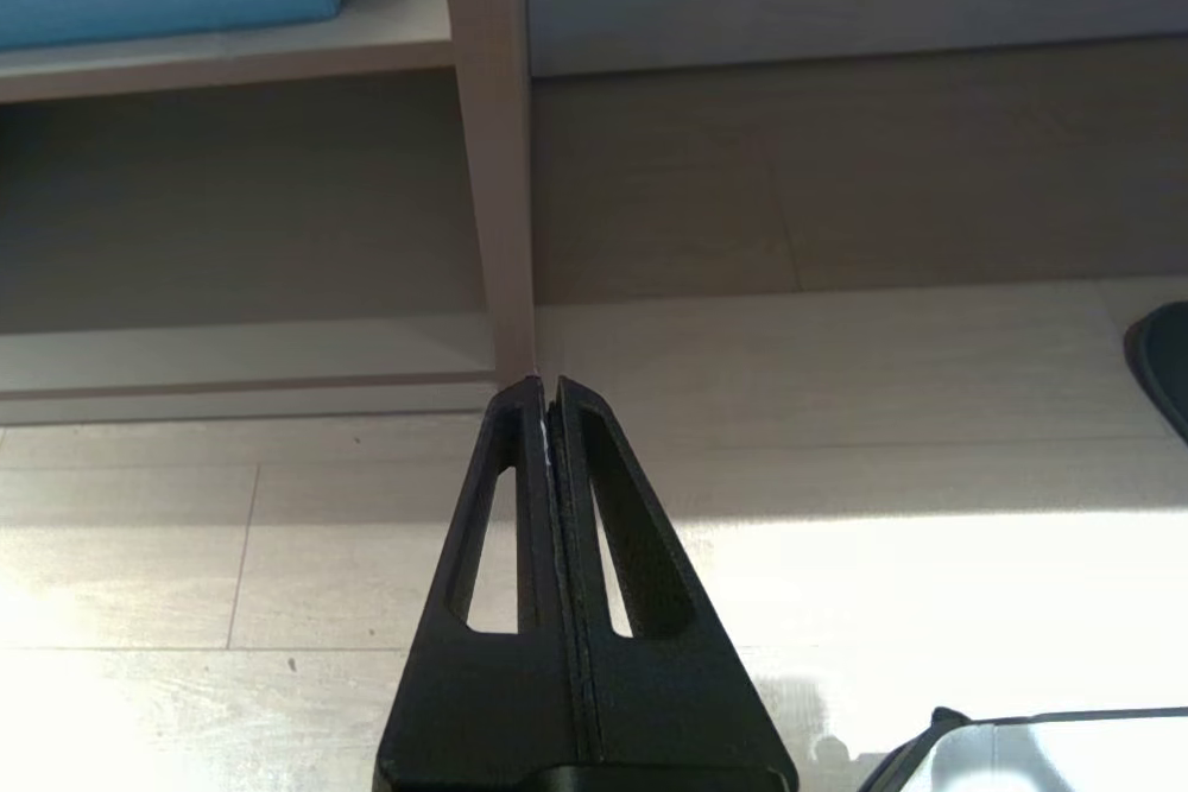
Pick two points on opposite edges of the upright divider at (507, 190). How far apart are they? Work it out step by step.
Actual size ≈ 4.3 cm
Edge pixels: (470, 192), (531, 189)
Size in the image = √((531 - 470)² + (192 - 189)²) = 61 px
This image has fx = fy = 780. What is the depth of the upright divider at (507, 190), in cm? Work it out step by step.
Distance from the camera = focal length · actual size / size in the image = 780 · 4.3 / 61 = 55.0 cm
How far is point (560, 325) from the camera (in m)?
0.86
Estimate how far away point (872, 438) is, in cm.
76.5
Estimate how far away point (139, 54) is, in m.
0.48
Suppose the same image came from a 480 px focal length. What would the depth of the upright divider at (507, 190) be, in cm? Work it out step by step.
Distance from the camera = focal length · actual size / size in the image = 480 · 4.3 / 61 = 33.8 cm
